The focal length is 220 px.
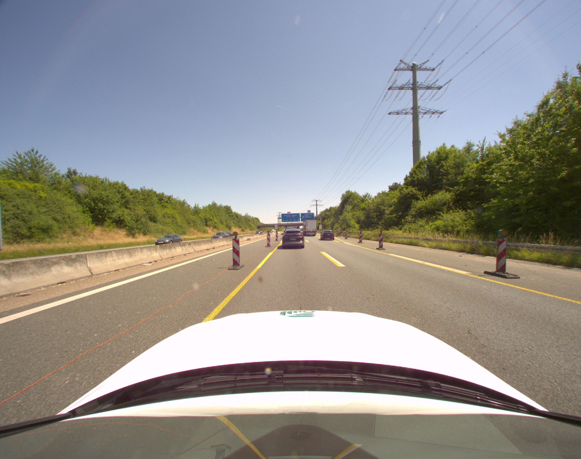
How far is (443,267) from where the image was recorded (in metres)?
8.64

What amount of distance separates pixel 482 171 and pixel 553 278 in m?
21.9

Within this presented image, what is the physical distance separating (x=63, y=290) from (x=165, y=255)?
6.27 meters

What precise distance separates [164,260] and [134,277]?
4.72 metres

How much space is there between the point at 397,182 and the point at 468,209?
27.3 metres

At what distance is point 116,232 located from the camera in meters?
36.6

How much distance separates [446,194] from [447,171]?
7.18 m

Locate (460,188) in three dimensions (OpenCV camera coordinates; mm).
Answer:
(17707, -4171, 23207)

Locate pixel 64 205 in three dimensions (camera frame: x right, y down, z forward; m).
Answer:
(-31.26, -3.09, 29.50)

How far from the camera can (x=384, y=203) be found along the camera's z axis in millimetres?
38991

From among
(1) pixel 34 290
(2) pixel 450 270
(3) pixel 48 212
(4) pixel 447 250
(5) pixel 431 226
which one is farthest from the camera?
(3) pixel 48 212

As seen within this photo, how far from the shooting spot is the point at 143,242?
3591 cm

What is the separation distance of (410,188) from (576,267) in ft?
78.3

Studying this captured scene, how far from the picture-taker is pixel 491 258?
11.0m

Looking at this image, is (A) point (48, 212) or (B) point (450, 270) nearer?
(B) point (450, 270)

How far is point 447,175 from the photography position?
2845 centimetres

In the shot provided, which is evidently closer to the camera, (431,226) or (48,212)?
(431,226)

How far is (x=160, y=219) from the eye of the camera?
52.1 meters

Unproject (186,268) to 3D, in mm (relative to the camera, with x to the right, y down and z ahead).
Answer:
(-4418, 1622, 8878)

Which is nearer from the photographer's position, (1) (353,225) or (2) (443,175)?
(2) (443,175)

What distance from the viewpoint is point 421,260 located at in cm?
1057

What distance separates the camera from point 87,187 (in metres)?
35.6

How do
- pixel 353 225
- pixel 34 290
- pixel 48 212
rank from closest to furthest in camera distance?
pixel 34 290 < pixel 48 212 < pixel 353 225
